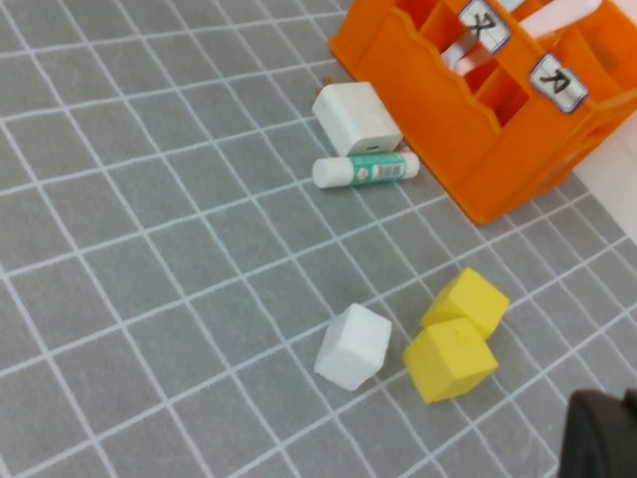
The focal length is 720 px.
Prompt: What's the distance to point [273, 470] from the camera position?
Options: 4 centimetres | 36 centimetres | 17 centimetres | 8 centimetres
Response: 36 centimetres

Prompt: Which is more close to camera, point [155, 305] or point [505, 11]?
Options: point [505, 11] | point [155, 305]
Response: point [155, 305]

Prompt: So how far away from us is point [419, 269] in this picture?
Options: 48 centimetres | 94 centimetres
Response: 48 centimetres

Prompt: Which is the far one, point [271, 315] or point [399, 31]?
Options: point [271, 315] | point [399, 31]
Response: point [399, 31]

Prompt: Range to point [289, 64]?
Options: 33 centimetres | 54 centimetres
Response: 54 centimetres

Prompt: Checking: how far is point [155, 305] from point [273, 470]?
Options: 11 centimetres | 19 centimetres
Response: 11 centimetres

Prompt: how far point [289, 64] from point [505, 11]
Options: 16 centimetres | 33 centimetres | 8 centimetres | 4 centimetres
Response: 16 centimetres

